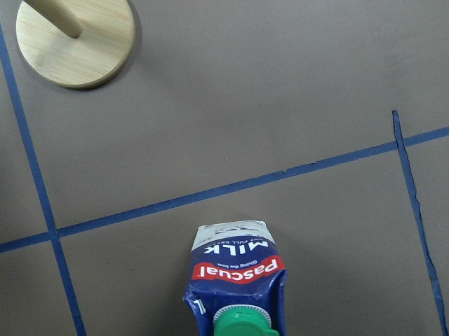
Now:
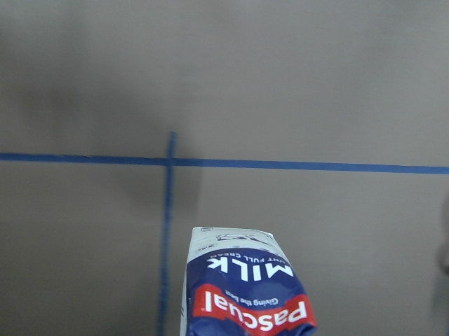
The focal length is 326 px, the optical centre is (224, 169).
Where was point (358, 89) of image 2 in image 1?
out of view
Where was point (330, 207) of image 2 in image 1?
out of view
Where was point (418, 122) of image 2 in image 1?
out of view
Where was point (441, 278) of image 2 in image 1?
out of view
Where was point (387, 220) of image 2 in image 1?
out of view
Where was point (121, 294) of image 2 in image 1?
[362, 308]
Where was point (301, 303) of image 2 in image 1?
moved
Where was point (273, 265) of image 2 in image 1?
moved
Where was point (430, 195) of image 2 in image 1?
out of view
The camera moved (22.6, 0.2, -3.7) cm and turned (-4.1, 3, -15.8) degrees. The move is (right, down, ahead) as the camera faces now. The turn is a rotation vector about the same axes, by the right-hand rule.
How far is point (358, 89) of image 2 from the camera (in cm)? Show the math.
In image 1: out of view, so can't triangulate
Depth by eye: about 41.2 cm
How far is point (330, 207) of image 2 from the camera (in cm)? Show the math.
In image 1: out of view, so can't triangulate
Depth by eye: about 42.6 cm
